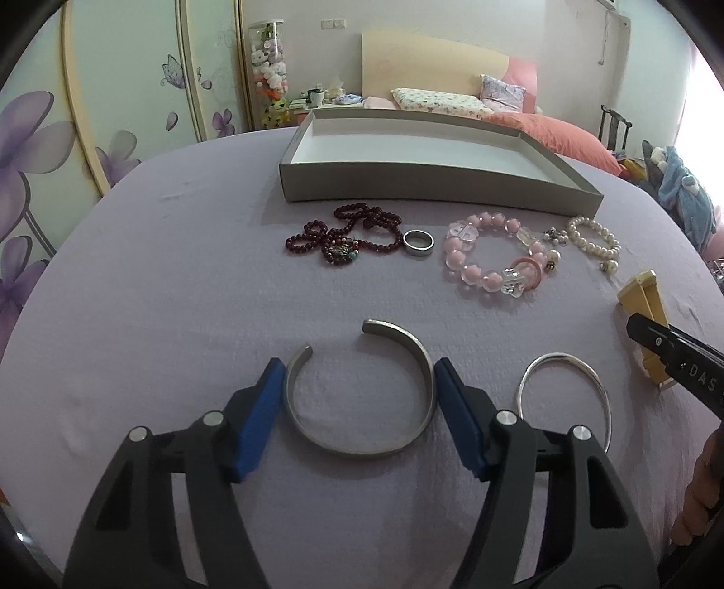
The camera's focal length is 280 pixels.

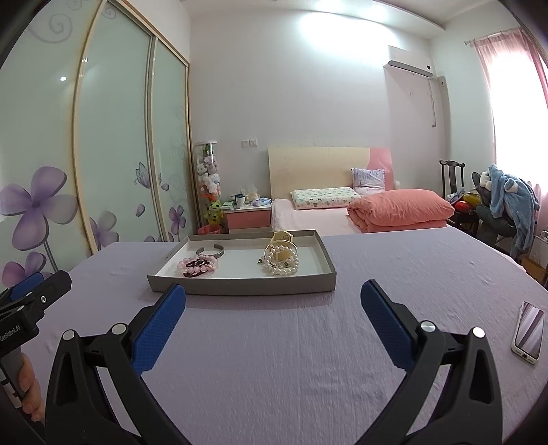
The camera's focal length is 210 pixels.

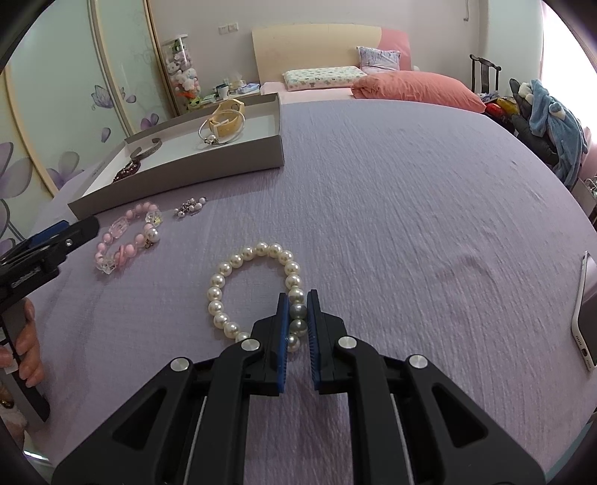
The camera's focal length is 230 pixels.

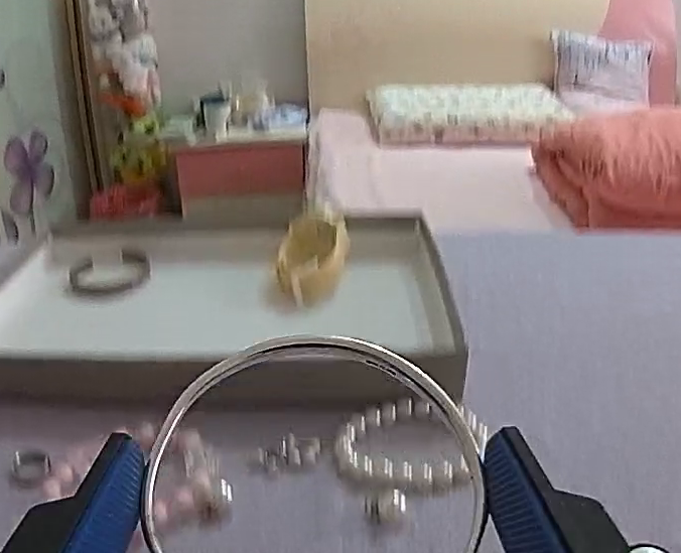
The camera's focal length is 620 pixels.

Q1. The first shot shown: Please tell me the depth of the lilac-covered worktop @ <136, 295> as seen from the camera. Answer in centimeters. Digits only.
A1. 15

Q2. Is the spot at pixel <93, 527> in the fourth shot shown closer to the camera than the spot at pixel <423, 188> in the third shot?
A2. Yep

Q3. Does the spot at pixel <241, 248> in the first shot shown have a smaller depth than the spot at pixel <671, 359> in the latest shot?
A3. Yep

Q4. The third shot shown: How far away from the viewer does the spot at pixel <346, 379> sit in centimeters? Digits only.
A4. 6

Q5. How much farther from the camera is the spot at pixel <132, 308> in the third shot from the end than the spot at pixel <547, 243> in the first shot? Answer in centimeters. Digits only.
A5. 8

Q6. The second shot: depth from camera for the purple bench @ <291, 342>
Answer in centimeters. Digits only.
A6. 22

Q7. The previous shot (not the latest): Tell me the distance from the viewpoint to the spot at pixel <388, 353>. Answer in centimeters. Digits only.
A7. 10

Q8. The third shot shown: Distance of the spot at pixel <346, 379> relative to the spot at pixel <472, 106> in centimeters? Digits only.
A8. 144

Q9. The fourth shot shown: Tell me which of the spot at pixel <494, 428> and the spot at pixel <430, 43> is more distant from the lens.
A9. spot at pixel <430, 43>

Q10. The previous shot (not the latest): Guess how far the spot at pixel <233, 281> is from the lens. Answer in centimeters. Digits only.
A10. 14

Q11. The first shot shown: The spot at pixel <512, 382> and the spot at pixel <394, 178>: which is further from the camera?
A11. spot at pixel <394, 178>

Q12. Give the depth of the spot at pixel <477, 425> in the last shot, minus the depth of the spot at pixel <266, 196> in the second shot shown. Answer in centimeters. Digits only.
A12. -207

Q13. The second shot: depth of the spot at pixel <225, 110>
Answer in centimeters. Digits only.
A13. 210

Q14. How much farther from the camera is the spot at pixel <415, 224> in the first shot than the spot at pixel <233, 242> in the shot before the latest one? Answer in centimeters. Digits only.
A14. 3

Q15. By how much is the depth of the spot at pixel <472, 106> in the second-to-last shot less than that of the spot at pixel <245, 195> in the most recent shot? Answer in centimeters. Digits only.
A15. 127

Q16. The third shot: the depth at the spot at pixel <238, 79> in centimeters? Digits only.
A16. 165

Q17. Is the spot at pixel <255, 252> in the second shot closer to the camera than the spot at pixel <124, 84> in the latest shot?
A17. Yep

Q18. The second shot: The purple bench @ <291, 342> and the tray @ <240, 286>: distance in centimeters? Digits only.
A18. 12

